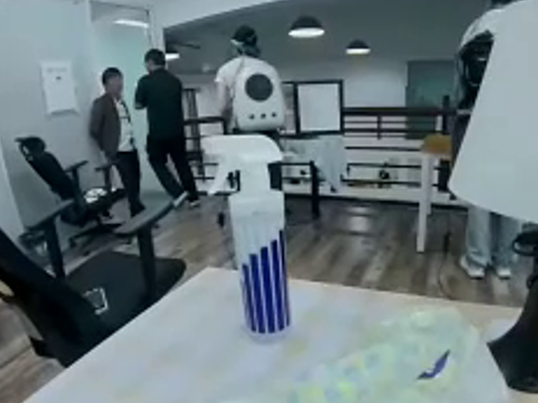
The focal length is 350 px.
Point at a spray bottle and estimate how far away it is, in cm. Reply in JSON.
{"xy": [243, 154], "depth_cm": 34.2}
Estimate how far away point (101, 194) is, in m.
2.653
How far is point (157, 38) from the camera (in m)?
3.203
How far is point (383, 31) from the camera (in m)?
3.244
